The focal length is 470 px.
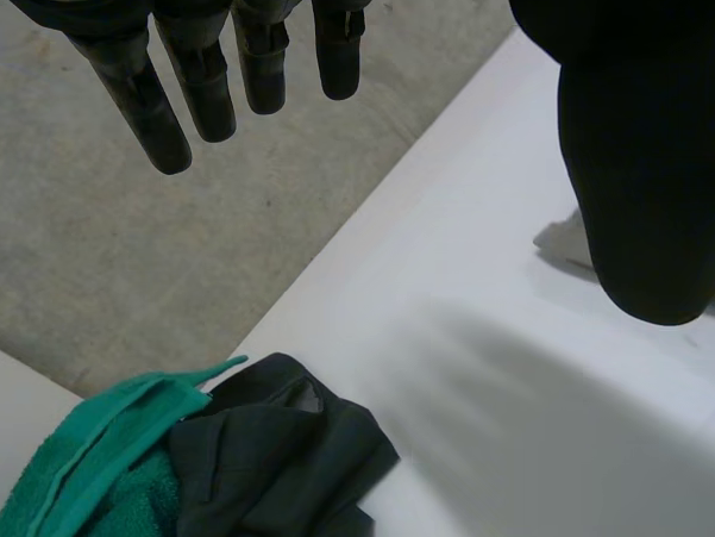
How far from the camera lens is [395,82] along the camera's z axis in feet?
2.172

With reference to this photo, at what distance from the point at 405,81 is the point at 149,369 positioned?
0.540 m

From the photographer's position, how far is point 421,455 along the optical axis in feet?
0.845

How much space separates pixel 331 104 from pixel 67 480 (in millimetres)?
524

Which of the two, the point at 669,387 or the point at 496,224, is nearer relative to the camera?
the point at 669,387

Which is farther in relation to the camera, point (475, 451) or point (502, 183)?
point (502, 183)

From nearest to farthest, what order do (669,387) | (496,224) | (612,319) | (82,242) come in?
(669,387) → (612,319) → (496,224) → (82,242)

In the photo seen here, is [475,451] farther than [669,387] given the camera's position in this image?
Yes

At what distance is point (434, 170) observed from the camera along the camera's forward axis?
0.546 m

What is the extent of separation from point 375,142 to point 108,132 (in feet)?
1.132

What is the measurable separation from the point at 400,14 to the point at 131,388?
579mm

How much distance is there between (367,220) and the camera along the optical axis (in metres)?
0.608

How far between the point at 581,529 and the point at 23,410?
1.881 ft

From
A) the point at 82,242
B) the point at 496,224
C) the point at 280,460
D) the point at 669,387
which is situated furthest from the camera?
the point at 82,242

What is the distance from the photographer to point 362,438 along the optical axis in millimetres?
267

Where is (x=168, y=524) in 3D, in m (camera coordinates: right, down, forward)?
(-0.110, 0.149, 0.266)

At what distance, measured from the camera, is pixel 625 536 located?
162 millimetres

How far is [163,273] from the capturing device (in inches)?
24.43

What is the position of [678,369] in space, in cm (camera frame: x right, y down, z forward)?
(13.0, 4.1, 18.7)

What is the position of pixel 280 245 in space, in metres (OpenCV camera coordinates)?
(-0.109, -0.032, 0.660)

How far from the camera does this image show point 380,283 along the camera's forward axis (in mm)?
447

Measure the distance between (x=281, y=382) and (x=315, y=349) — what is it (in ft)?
0.192

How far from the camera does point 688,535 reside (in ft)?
0.486
